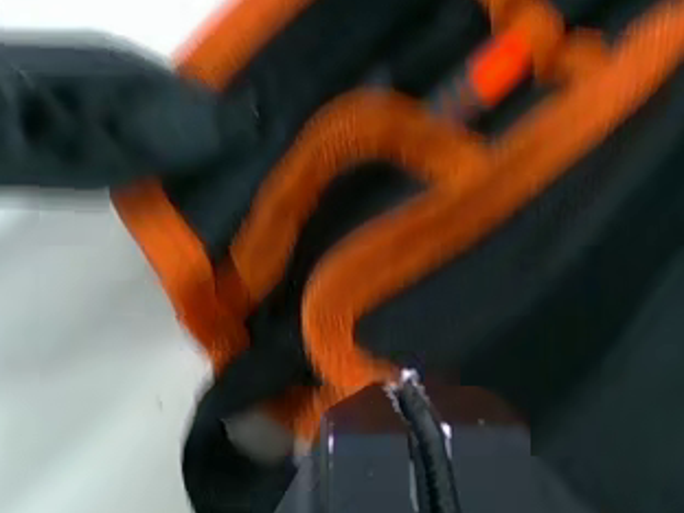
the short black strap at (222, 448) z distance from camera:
14 cm
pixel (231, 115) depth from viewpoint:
16 cm
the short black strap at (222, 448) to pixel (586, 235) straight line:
7 cm
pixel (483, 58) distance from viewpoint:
18 cm
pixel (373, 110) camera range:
17 cm
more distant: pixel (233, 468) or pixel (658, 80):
pixel (658, 80)
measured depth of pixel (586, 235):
14 cm
